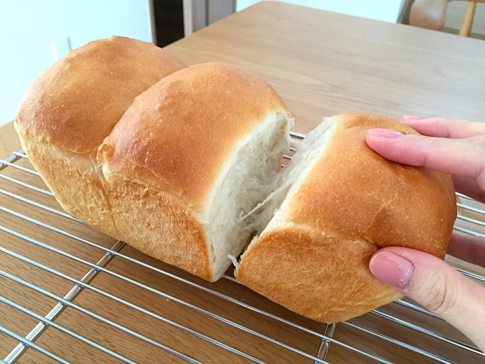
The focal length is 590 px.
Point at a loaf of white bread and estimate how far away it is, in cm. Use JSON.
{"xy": [227, 176], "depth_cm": 24.1}
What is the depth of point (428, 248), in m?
0.221
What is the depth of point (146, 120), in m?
0.242
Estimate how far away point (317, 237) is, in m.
0.222
